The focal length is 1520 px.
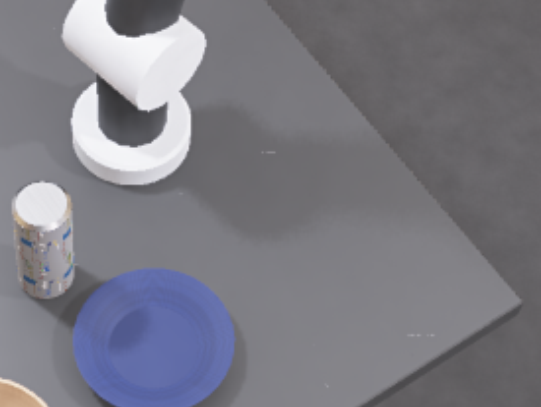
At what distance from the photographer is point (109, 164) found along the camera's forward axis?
4.918ft

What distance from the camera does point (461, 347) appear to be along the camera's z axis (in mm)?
1485

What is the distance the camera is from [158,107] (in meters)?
1.471

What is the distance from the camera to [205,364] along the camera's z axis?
142.2 cm

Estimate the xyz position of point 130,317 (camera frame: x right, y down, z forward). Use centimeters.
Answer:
(-13.2, 10.7, 144.7)

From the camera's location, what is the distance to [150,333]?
144.0cm

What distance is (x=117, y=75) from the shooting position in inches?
54.53

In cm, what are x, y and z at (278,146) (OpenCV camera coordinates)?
(0.8, -5.9, 156.8)

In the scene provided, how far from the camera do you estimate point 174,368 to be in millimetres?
1423

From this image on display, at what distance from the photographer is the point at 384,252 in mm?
1513
